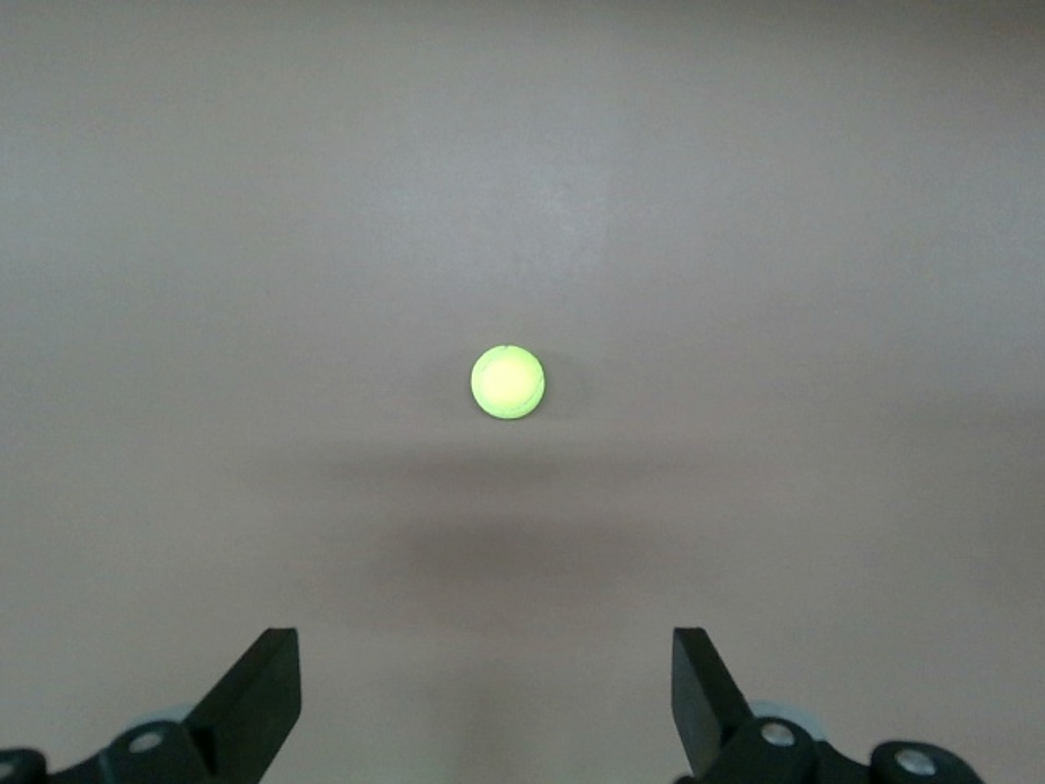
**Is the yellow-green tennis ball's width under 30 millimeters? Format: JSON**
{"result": false}

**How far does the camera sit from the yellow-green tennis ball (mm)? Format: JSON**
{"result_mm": 553}

